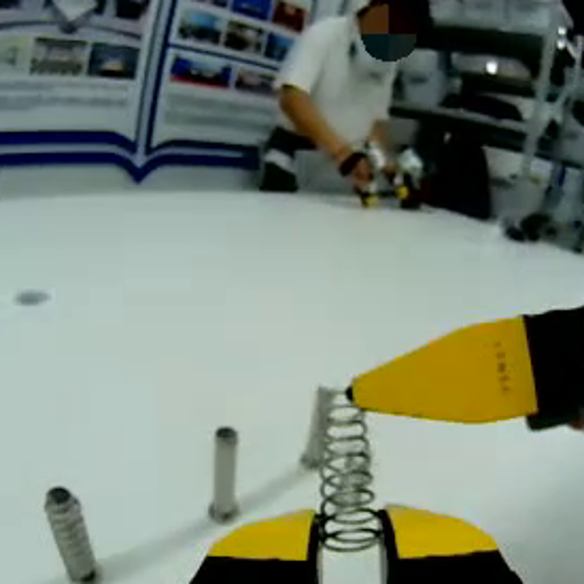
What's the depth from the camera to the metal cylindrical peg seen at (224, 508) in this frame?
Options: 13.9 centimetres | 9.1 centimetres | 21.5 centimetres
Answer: 21.5 centimetres
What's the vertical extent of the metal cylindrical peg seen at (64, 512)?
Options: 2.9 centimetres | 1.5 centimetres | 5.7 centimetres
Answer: 5.7 centimetres
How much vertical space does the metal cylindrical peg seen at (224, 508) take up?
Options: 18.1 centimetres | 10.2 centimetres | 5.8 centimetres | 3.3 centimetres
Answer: 5.8 centimetres
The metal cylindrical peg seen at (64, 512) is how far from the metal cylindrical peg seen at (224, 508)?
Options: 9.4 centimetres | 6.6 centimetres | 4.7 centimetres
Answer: 9.4 centimetres
